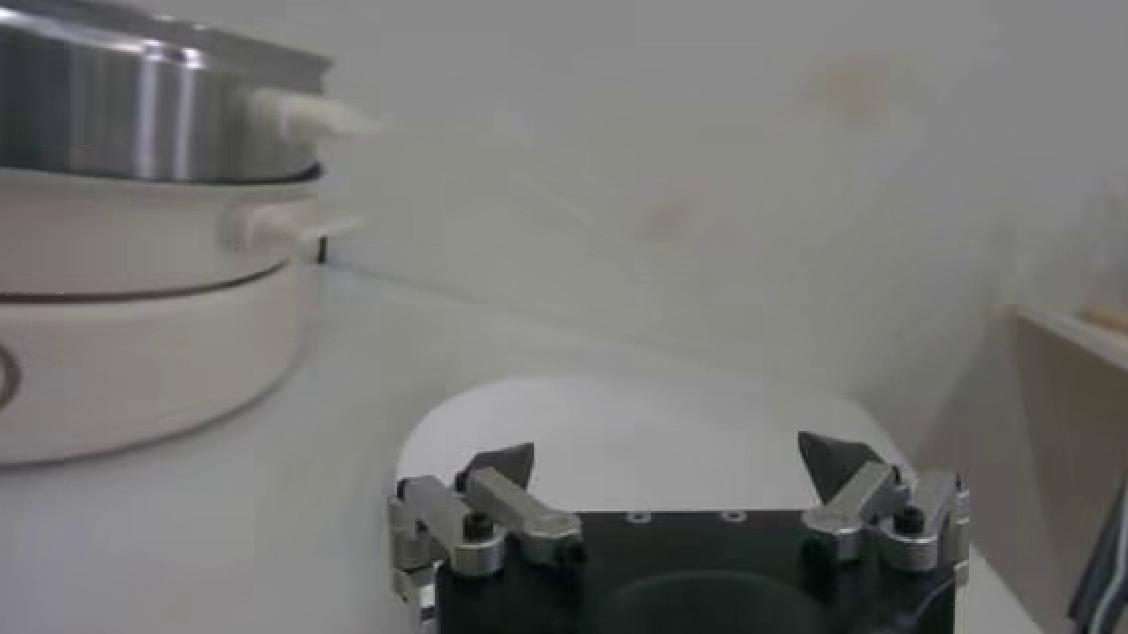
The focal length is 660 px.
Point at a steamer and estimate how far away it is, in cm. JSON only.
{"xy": [140, 241], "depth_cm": 31.1}
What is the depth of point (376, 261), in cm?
71.1
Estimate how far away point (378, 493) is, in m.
0.369
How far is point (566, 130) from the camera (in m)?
0.681
